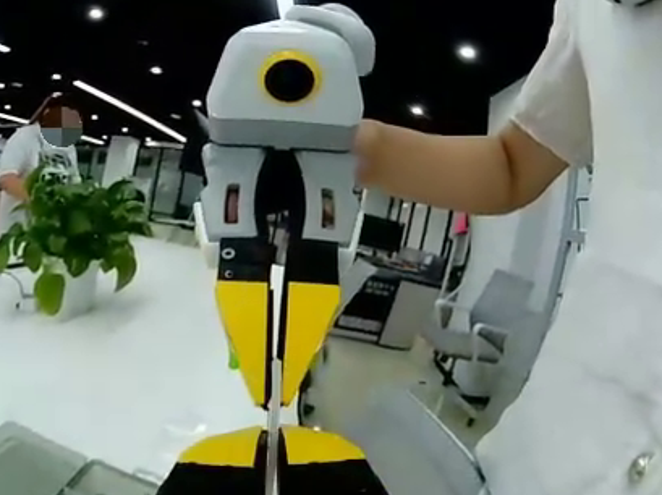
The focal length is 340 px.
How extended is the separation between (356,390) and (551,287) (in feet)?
4.45

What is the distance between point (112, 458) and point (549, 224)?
235.4cm

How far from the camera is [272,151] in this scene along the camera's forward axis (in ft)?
0.57

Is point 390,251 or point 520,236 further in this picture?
point 390,251

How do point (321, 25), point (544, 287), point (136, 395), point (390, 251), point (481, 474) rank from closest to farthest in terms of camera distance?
1. point (321, 25)
2. point (481, 474)
3. point (136, 395)
4. point (544, 287)
5. point (390, 251)

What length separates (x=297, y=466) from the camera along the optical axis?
0.07 m

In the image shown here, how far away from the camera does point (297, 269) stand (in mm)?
134

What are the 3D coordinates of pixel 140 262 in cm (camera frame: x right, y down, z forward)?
(-72.0, 5.0, 114.9)

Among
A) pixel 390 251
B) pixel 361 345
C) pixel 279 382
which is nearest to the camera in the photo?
pixel 279 382

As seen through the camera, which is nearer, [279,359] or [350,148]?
[279,359]

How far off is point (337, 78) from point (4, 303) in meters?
0.78

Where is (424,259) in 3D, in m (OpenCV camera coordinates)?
(0.957, 0.109, 3.375)

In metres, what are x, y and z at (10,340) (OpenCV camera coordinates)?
(-0.526, 0.147, 0.362)

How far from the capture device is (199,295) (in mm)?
945

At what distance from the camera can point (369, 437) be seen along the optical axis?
0.982ft

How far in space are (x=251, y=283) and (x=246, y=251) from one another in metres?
0.01

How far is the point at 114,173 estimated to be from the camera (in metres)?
4.35

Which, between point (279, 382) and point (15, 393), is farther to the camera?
point (15, 393)

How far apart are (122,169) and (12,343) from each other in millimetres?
4984

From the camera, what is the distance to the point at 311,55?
0.13 meters

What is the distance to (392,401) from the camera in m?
0.31

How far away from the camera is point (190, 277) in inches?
44.66

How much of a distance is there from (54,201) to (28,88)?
528.4 cm
